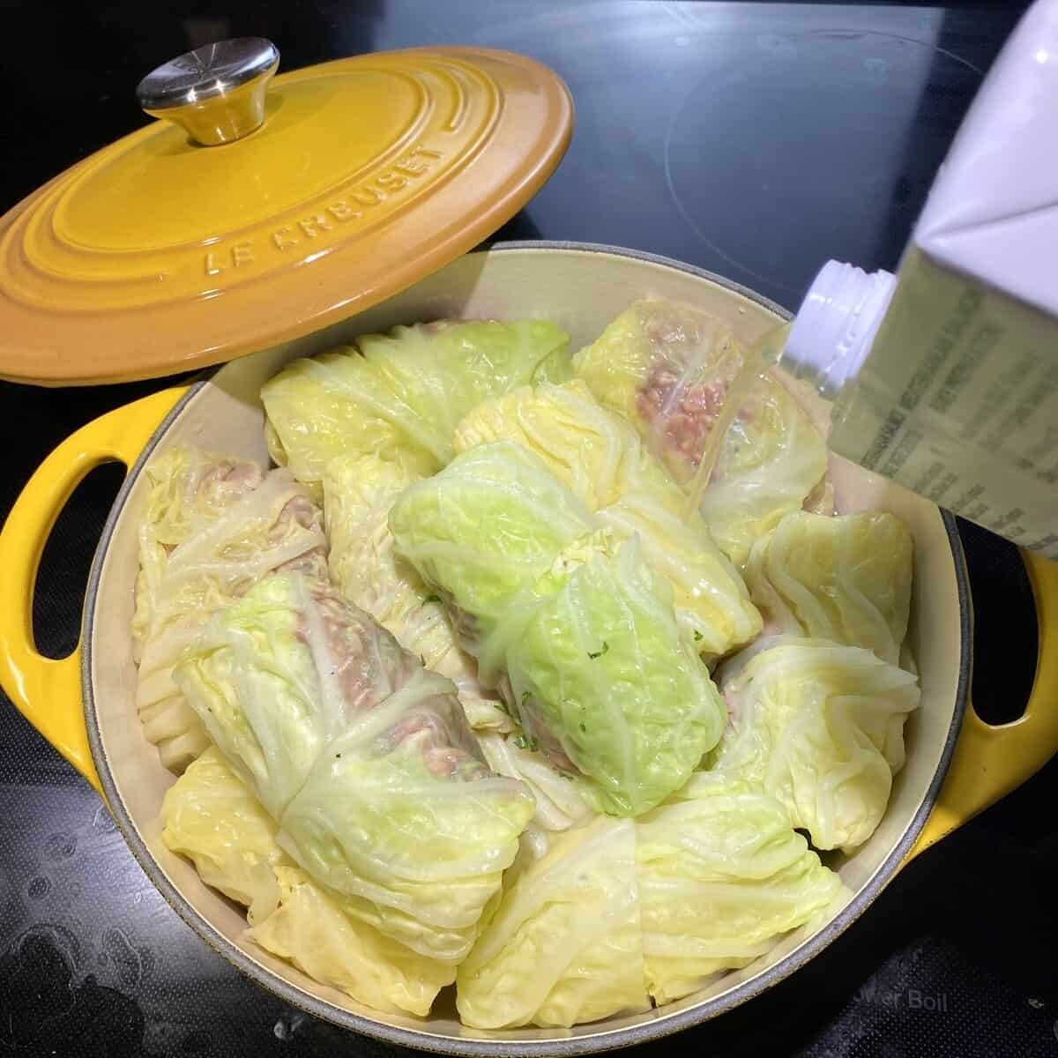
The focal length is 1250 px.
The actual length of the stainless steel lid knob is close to 50 mm.
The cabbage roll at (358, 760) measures 69 mm across.
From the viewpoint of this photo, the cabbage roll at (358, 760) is 382 mm away.
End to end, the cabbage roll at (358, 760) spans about 124 mm.
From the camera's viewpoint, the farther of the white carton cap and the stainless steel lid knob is the stainless steel lid knob.
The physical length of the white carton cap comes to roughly 30 mm.
